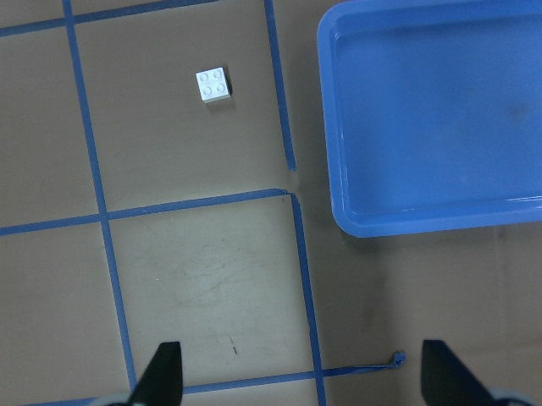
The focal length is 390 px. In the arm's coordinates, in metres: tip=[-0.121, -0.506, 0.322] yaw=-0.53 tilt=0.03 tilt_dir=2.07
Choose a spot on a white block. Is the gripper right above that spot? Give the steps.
White block: pixel (213, 88)
Where the gripper would land: (290, 226)
Gap right in the picture ≈ -0.092 m
Gap up in the picture ≈ 0.169 m
Picture right, in the arm's axes = (cos(yaw), sin(yaw)) = (cos(-0.53), sin(-0.53)) = (0.863, -0.506)
Picture up, in the arm's axes = (-sin(yaw), cos(yaw)) = (0.506, 0.863)
Move = gap right * picture right + gap up * picture up = -0.092 * (0.863, -0.506) + 0.169 * (0.506, 0.863) = (0.006, 0.192) m
Goal = tip + move = (-0.121, -0.506) + (0.006, 0.192) = (-0.115, -0.314) m
Length of the move = sqrt(0.006^2 + 0.192^2) = 0.192 m
Lined up (within 0.02 m)? 0.192 >= 0.02, so no
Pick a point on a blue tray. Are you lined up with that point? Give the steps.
Blue tray: pixel (432, 88)
Where the gripper would land: (290, 226)
Gap right in the picture ≈ 0.169 m
Gap up in the picture ≈ 0.168 m
Picture right, in the arm's axes = (cos(yaw), sin(yaw)) = (cos(-0.53), sin(-0.53)) = (0.863, -0.506)
Picture up, in the arm's axes = (-sin(yaw), cos(yaw)) = (0.506, 0.863)
Move = gap right * picture right + gap up * picture up = 0.169 * (0.863, -0.506) + 0.168 * (0.506, 0.863) = (0.231, 0.059) m
Goal = tip + move = (-0.121, -0.506) + (0.231, 0.059) = (0.110, -0.447) m
Length of the move = sqrt(0.231^2 + 0.059^2) = 0.238 m
Lined up (within 0.02 m)? 0.238 >= 0.02, so no
